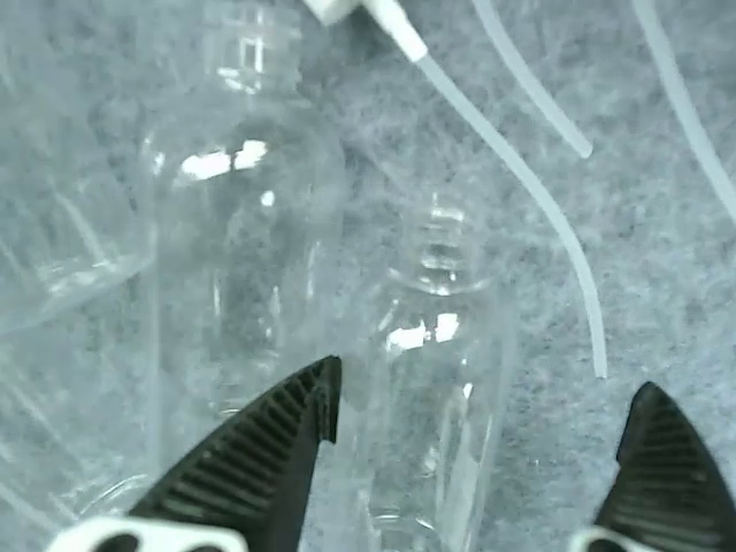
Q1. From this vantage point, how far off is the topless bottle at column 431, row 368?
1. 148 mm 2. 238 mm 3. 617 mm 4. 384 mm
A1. 1. 148 mm

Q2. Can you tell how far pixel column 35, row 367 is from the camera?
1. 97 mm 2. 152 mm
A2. 2. 152 mm

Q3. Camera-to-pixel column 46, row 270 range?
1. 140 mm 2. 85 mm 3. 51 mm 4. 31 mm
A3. 1. 140 mm

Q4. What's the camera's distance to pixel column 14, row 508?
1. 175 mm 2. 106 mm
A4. 1. 175 mm

